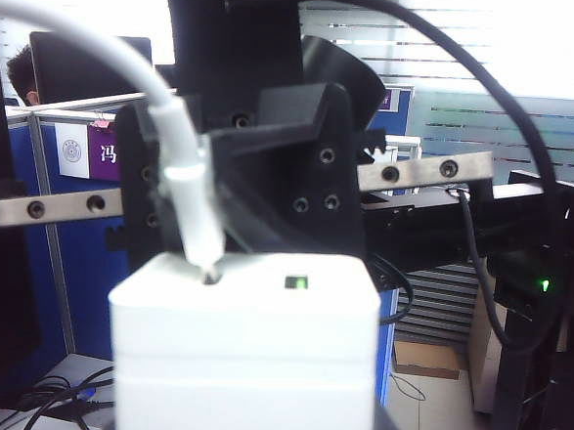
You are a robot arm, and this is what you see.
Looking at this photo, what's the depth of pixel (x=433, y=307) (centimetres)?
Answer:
199
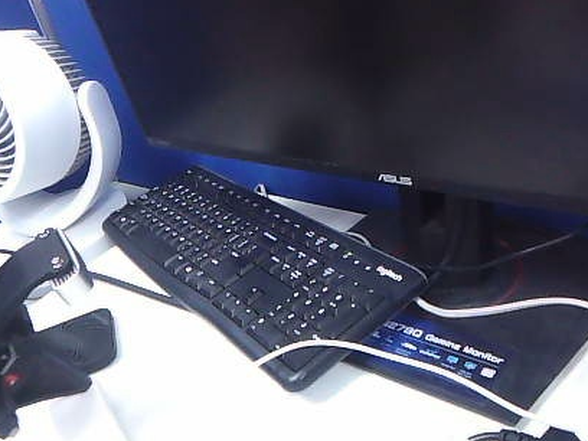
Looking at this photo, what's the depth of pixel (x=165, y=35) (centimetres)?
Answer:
57
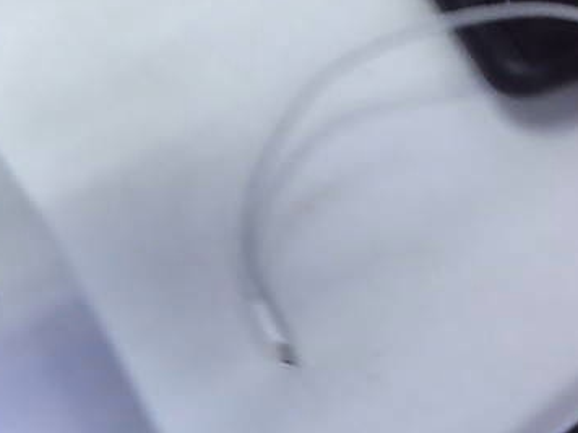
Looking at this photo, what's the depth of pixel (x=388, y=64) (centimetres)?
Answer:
34
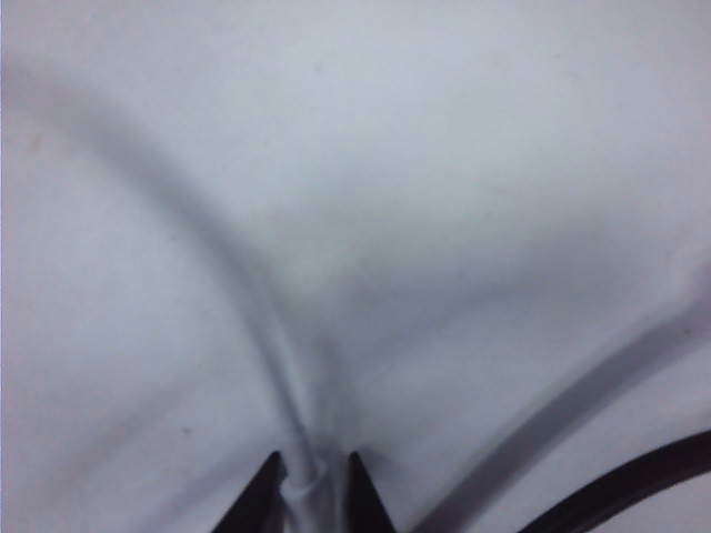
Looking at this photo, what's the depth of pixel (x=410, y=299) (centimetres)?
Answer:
10
